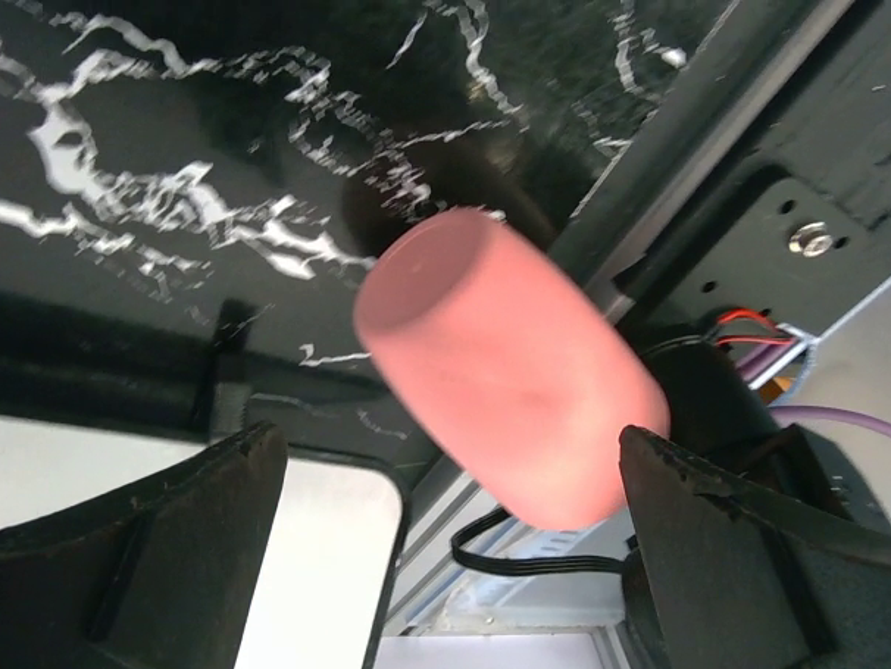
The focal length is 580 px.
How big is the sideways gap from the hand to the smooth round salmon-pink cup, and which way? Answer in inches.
0.3 inches right, more or less.
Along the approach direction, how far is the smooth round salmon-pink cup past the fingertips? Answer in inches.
Still 0.9 inches.
